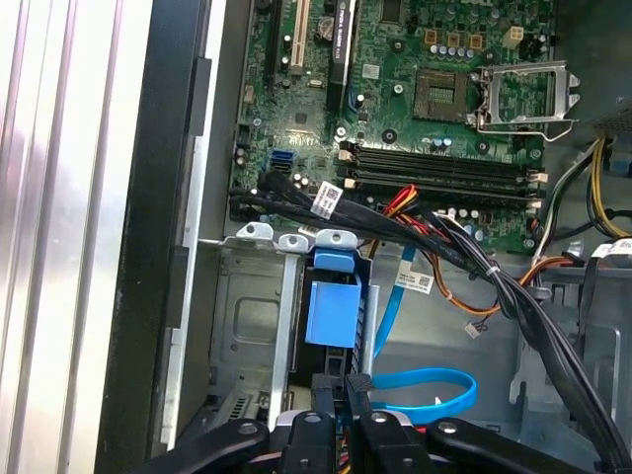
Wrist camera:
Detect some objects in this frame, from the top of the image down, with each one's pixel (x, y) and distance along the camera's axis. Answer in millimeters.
- metal CPU socket bracket: [491, 79]; 309 mm
- green motherboard: [370, 99]; 312 mm
- blue plastic drive caddy: [334, 308]; 164 mm
- blue flat cable: [387, 322]; 264 mm
- black cable bundle: [566, 370]; 201 mm

